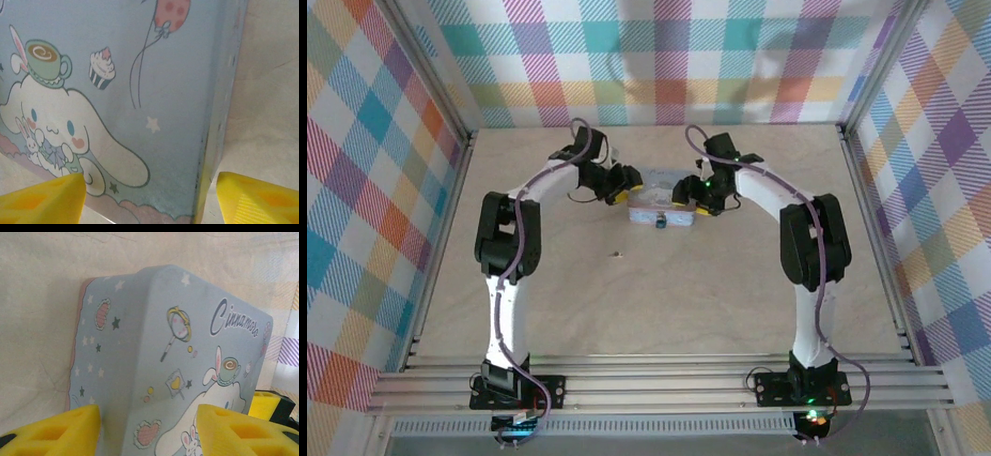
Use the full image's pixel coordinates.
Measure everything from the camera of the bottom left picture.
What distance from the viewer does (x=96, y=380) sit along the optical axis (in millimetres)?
100

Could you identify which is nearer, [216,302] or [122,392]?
[122,392]

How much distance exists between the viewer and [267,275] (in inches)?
13.73

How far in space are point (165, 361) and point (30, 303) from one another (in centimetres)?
8.7

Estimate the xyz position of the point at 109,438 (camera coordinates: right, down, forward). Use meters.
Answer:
(-0.018, 0.045, 0.087)

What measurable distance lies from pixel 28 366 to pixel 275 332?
1.804 feet

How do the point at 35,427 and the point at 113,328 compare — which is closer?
the point at 35,427

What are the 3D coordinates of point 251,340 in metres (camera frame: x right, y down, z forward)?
(0.088, -0.003, 0.152)

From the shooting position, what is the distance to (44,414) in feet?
0.418

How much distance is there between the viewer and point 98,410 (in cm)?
9.2

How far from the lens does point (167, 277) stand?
2.96 inches

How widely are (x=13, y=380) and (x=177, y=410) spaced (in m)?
0.100

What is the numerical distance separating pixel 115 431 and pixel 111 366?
0.098ft

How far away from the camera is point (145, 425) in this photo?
86 mm

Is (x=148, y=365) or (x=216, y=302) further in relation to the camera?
(x=216, y=302)

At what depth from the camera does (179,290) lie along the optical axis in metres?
0.081

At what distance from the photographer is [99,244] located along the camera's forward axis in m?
0.127

